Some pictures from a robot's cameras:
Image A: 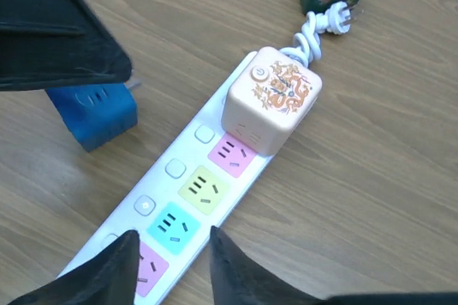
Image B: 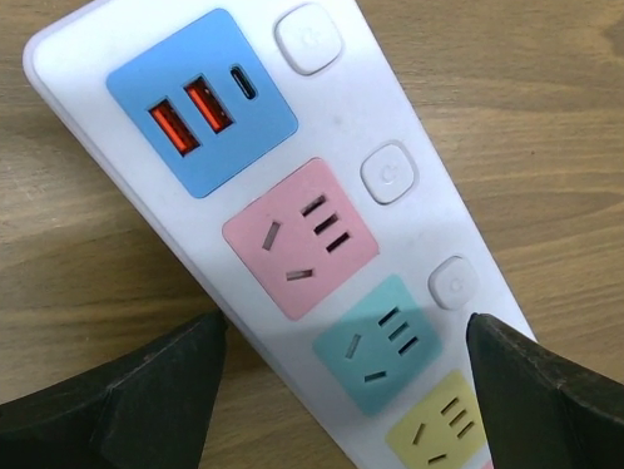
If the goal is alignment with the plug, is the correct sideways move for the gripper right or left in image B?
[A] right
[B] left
[A] right
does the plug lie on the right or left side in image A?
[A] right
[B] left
[B] left
